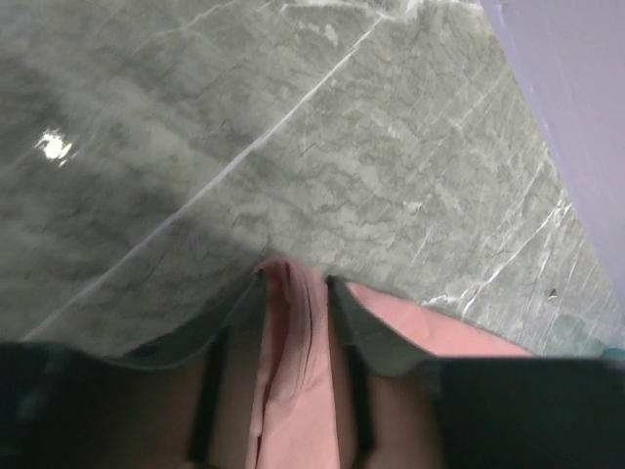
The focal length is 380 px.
Between point x=127, y=299 and point x=268, y=164, the greater distance from the camera belongs to point x=268, y=164.
The camera's distance to point x=500, y=120 comes out to 10.4 inches.
The depth of point x=336, y=153 is 7.0 inches.
In this photo, of point x=579, y=268 and point x=417, y=311, the more distant one is point x=579, y=268.
Relative to the camera, point x=127, y=217 sits at a depth of 5.0 inches.
Point x=417, y=311 and point x=579, y=268 sit about 13.5 inches from each other.
